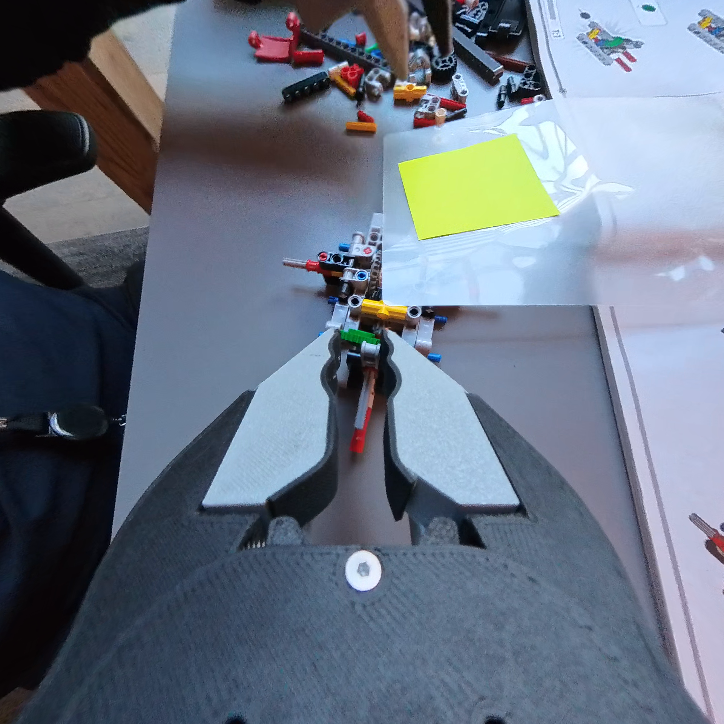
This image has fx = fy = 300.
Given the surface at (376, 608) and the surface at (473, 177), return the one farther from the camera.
surface at (473, 177)
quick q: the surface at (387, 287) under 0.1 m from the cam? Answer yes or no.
No
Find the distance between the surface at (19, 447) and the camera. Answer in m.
0.189
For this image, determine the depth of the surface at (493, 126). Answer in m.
0.212
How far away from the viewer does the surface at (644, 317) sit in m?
0.168
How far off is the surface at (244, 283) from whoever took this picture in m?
0.206
